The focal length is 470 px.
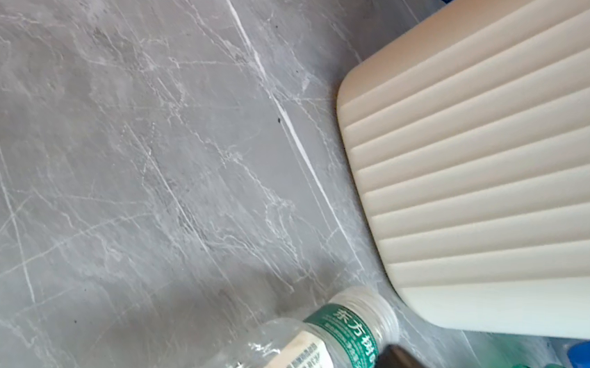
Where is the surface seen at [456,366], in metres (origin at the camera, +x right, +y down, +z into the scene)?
(0.110, 0.122, 0.425)

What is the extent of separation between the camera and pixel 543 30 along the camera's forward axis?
0.288m

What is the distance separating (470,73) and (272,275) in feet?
0.546

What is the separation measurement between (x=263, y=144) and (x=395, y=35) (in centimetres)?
22.2

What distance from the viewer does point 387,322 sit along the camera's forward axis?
0.325m

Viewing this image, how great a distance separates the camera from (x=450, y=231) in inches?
13.63

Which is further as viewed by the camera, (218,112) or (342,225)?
(342,225)

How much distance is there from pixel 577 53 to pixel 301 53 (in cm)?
18.2

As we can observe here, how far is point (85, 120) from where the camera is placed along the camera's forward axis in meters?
0.256

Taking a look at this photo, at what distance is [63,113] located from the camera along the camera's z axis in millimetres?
248

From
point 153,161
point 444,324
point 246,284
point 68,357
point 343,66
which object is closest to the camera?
point 68,357

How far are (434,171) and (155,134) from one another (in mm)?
182

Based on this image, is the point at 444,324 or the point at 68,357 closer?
the point at 68,357

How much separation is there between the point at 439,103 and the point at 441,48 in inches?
1.27

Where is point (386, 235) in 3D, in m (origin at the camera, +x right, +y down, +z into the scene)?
(0.059, 0.032, 0.381)

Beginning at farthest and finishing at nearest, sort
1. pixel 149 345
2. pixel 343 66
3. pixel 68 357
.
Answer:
pixel 343 66 > pixel 149 345 > pixel 68 357

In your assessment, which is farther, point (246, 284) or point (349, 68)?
point (349, 68)

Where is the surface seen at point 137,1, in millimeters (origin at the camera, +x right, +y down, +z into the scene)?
(-106, -118, 300)

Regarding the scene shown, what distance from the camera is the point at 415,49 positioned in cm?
34.7

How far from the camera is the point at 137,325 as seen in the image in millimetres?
254

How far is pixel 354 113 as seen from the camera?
38.5 centimetres

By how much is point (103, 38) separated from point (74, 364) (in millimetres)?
179

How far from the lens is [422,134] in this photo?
34.7 cm
